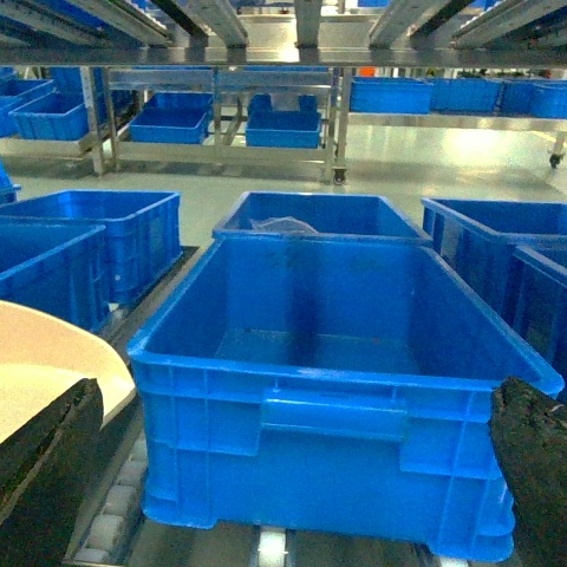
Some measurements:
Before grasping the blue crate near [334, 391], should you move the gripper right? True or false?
true
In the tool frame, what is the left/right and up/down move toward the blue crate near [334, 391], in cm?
5.0 cm right and 15.7 cm down
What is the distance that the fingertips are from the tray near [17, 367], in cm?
approximately 30.4 cm
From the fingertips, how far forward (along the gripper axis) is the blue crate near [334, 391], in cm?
approximately 18.0 cm
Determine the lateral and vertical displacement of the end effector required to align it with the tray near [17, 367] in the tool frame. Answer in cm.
18.1 cm left and 14.9 cm down
